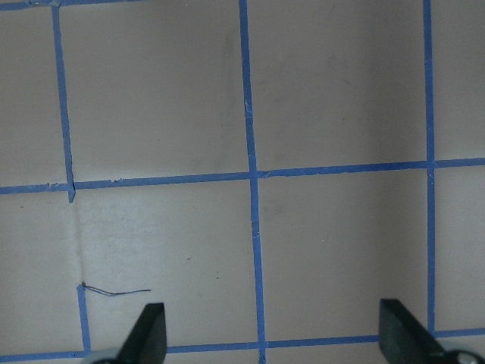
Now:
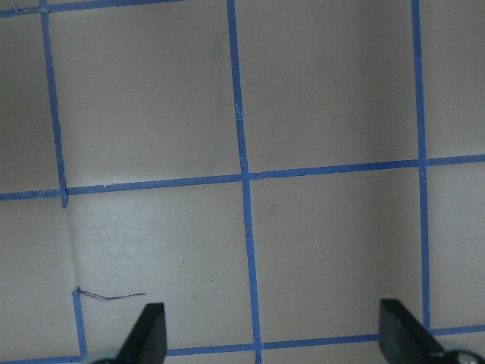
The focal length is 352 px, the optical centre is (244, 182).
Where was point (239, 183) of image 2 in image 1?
[247, 181]
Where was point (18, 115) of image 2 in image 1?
[27, 108]
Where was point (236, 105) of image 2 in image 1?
[246, 102]
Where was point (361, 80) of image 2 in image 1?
[372, 80]
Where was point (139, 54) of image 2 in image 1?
[150, 50]
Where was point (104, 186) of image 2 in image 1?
[112, 181]
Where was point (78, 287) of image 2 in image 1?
[83, 282]
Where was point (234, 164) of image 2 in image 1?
[242, 162]
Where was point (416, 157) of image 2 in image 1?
[424, 158]
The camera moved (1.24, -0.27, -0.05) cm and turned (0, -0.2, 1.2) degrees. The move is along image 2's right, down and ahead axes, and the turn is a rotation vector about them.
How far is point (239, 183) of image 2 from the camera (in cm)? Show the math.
Match in image 1: (247, 181)
Lens distortion: small
Without the rotation = (247, 181) rotated by (0, 0.2, -1.2) degrees = (248, 181)
Parallax in x = 248 - 239 = 9 px, too small to triangulate
Depth by eye: about 47.5 cm
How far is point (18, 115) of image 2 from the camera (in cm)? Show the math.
Match in image 1: (27, 108)
Lens distortion: small
Without the rotation = (27, 108) rotated by (0, 0.2, -1.2) degrees = (27, 113)
Parallax in x = 27 - 18 = 9 px, too small to triangulate
Depth by eye: about 46.8 cm
